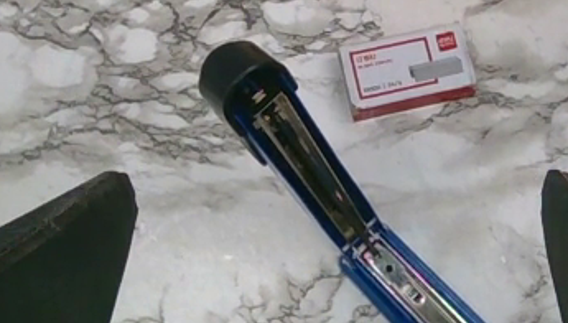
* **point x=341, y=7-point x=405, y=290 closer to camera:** Point x=405, y=290
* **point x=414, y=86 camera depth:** 37.0 cm
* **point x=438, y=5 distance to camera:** 39.3 cm
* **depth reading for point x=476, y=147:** 37.6 cm
